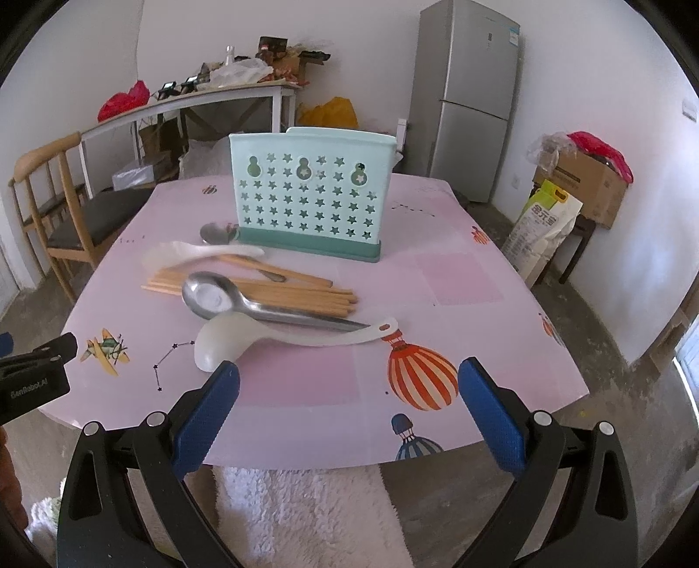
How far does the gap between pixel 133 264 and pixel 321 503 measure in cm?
35.8

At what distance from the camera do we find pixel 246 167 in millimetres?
263

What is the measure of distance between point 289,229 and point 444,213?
11.91 inches

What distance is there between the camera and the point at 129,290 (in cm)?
24.4

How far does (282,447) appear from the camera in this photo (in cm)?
15.2

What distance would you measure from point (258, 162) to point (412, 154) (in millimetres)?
2021

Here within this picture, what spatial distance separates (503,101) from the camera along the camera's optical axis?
1.35 metres

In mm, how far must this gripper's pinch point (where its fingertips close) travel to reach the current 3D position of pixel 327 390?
74

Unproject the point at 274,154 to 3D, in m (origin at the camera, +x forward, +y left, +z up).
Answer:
(0.255, 0.077, 0.144)

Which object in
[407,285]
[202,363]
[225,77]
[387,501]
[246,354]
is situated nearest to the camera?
[387,501]

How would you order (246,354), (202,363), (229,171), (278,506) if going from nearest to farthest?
(278,506), (202,363), (246,354), (229,171)

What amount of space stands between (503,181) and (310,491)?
91.30 inches

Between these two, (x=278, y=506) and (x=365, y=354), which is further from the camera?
(x=365, y=354)

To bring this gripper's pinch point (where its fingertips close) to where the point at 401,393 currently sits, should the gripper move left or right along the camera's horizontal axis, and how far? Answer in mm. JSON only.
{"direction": "right", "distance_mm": 41}

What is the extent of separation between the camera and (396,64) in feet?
5.26

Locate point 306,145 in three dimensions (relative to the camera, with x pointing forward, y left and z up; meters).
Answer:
(0.248, 0.042, 0.149)

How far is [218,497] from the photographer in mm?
122

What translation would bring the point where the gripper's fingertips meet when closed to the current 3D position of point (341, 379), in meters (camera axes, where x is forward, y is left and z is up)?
(0.069, 0.005, -0.033)

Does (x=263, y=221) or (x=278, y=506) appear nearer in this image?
(x=278, y=506)

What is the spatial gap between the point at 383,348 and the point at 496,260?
249 millimetres

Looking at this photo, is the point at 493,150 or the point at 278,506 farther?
the point at 493,150

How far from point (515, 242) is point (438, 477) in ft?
3.67

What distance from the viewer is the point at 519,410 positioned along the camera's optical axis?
66mm

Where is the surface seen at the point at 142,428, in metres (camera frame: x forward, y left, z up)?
(0.055, 0.061, -0.042)

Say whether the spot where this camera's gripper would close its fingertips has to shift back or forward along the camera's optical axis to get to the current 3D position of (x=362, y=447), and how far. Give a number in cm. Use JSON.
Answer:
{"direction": "forward", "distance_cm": 2.9}

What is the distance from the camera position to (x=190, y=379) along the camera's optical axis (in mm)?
180

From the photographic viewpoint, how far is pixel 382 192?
268 millimetres
